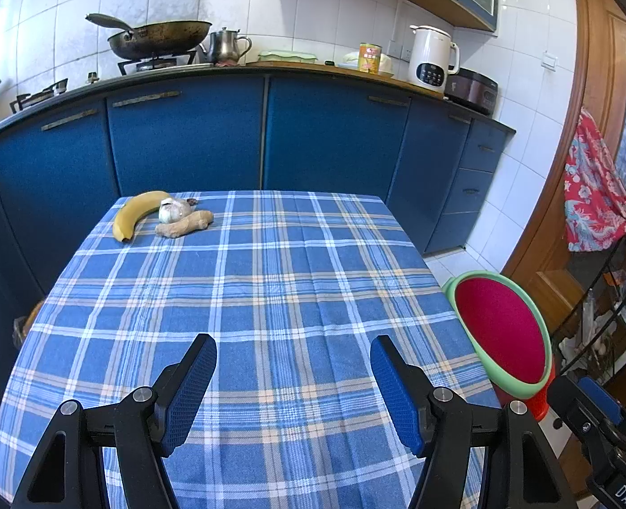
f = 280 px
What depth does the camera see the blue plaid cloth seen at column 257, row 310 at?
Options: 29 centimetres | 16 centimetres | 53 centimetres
29 centimetres
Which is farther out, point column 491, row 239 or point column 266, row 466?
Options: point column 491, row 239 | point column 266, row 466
point column 491, row 239
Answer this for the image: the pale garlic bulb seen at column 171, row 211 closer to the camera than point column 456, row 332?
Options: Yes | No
No
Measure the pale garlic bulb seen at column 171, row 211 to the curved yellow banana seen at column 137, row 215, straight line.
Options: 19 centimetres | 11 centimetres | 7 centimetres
7 centimetres
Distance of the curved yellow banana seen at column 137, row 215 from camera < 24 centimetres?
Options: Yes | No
No
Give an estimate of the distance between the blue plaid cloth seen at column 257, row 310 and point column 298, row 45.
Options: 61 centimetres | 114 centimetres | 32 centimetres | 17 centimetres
114 centimetres
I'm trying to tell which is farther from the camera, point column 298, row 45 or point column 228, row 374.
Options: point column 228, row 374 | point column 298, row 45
point column 298, row 45
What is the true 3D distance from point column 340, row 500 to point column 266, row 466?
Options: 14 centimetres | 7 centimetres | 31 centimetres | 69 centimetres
7 centimetres
